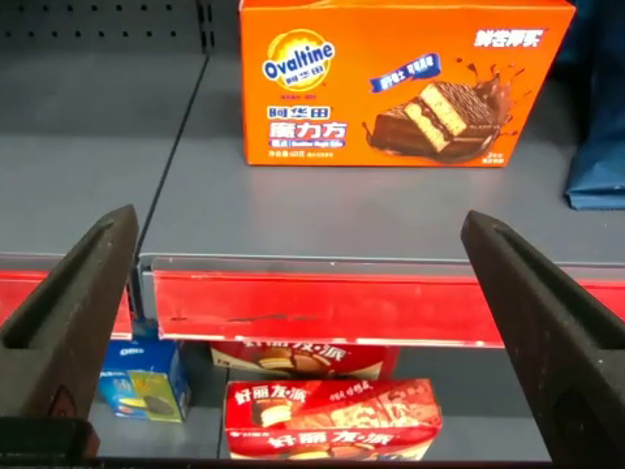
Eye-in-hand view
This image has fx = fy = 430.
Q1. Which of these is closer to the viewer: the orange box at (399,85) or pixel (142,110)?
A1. The orange box at (399,85), it seems.

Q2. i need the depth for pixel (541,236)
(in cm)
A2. The camera is 25.7 centimetres from pixel (541,236).

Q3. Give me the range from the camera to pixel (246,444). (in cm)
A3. Maybe 47.3 centimetres.

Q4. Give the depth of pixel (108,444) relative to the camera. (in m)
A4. Its depth is about 0.532 metres.

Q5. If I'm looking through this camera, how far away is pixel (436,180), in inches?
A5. Roughly 11.4 inches from the viewpoint.

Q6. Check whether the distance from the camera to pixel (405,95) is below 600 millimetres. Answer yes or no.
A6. yes

